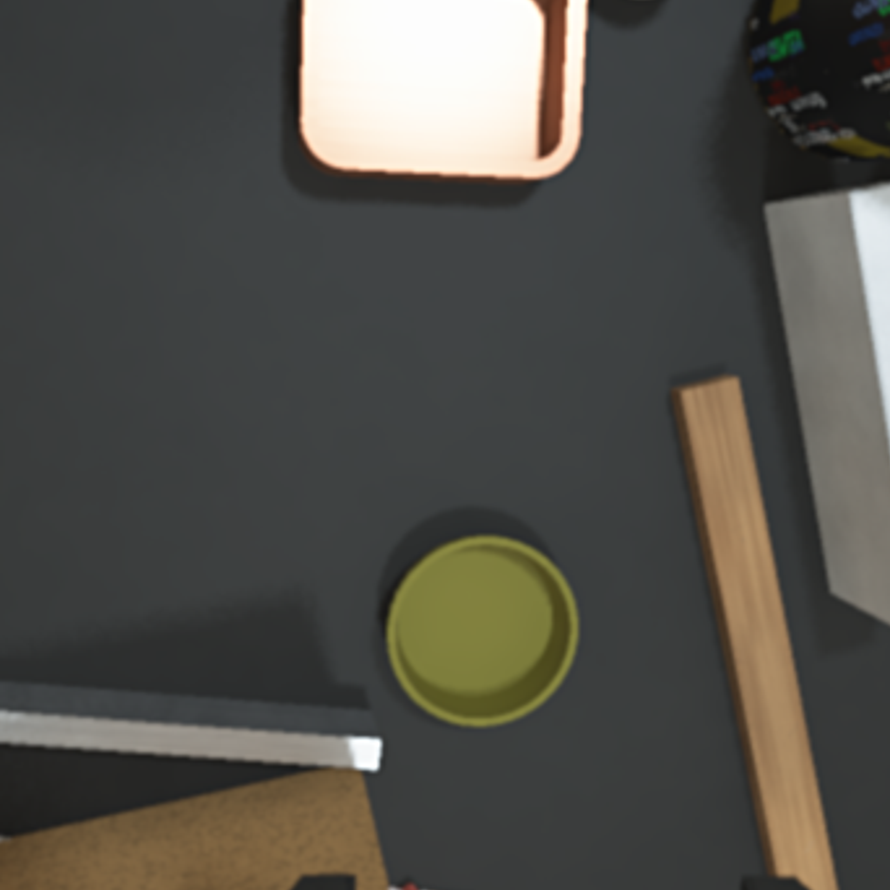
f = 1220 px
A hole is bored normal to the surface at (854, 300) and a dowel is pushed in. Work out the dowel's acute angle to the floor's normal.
89 deg
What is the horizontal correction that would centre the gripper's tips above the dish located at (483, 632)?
2.5 inches
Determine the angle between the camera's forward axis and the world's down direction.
12 deg
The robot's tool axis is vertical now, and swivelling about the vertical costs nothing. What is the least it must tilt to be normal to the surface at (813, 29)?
90 deg
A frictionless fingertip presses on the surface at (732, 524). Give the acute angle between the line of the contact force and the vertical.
0 deg
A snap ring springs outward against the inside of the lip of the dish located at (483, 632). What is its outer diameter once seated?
2.0 inches
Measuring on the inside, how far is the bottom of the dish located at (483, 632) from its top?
0.5 inches
